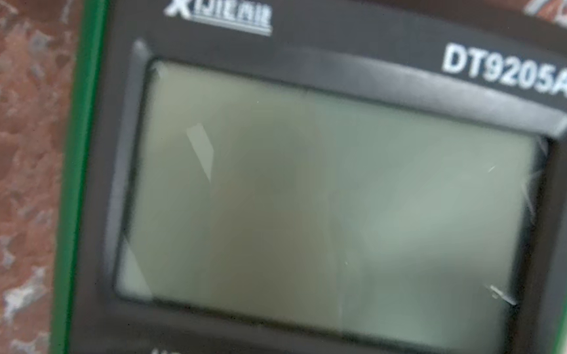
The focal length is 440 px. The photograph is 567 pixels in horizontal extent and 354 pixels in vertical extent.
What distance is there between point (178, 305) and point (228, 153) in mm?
23

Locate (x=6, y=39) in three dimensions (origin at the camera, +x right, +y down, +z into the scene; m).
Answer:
(-0.058, -0.027, 0.090)

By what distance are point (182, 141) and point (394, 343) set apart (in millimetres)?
45

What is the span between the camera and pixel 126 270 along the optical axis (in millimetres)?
68

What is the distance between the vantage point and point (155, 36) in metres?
0.064

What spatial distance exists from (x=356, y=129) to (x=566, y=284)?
0.135 ft

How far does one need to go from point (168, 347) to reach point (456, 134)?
0.054m

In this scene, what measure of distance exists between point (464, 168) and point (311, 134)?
24mm

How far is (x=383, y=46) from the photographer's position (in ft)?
0.214

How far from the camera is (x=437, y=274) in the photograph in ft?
0.230

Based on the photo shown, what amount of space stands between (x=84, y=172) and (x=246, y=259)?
0.092ft

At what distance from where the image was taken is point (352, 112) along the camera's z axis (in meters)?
0.069

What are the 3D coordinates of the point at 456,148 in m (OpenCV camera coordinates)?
(0.027, -0.004, 0.070)

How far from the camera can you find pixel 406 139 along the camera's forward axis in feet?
0.227

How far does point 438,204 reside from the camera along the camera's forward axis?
7.0 cm

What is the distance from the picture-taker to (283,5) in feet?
0.210

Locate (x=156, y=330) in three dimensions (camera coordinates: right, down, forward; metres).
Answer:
(-0.019, 0.022, 0.067)

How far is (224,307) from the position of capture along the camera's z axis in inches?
2.69
